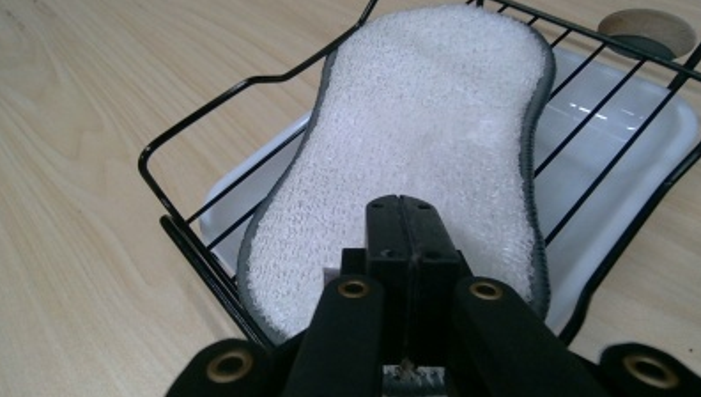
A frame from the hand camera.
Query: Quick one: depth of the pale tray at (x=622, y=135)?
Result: about 16.2 cm
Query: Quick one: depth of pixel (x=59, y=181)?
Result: about 22.6 cm
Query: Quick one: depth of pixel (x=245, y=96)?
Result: about 24.0 cm
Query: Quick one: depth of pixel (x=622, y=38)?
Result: about 22.0 cm
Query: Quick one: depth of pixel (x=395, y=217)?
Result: about 9.2 cm
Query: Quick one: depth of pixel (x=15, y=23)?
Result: about 33.9 cm
